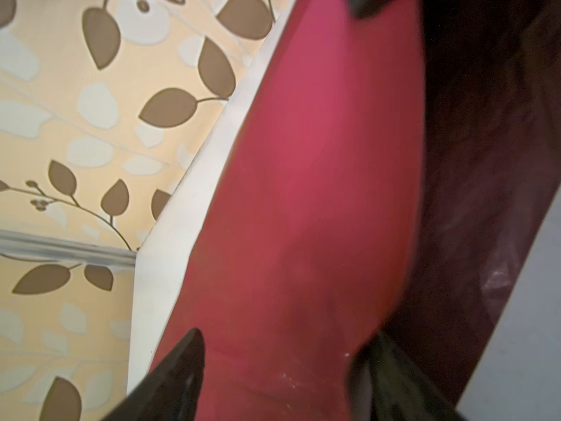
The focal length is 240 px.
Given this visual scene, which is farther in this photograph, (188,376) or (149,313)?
(149,313)

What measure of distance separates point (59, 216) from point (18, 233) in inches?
3.05

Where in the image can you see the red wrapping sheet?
[308,164]

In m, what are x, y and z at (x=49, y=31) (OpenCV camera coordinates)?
(-0.360, -0.262, 0.375)

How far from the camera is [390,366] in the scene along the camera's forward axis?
73mm

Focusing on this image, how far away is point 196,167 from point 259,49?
10.30 inches

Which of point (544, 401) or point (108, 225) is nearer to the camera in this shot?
point (544, 401)

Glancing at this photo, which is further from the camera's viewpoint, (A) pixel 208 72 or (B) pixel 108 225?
(B) pixel 108 225

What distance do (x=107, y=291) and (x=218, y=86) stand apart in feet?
1.717

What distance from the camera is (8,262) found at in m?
0.497

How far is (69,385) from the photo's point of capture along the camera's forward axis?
44.3 cm

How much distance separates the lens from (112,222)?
662mm

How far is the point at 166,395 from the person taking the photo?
0.067 metres

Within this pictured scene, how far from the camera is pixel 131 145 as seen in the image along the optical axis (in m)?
0.534

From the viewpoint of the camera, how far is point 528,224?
0.124 meters

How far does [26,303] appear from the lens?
18.74 inches

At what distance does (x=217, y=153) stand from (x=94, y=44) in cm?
25.4

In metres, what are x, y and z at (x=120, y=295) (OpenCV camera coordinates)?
(-0.396, 0.196, 0.590)
